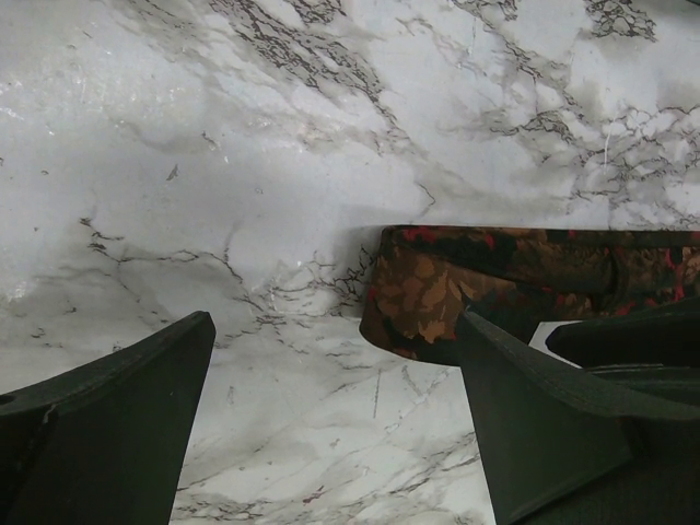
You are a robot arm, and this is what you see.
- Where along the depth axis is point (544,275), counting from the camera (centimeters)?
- 25.1 centimeters.
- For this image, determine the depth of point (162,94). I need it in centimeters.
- 15.8 centimeters.
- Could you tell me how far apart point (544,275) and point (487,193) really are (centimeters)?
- 6.0 centimeters.
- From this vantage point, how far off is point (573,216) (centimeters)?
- 28.0 centimeters.
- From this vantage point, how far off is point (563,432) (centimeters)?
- 7.4 centimeters.
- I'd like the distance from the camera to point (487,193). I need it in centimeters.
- 24.1 centimeters.
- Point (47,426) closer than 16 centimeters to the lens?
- Yes.
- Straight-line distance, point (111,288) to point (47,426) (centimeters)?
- 11.0 centimeters.
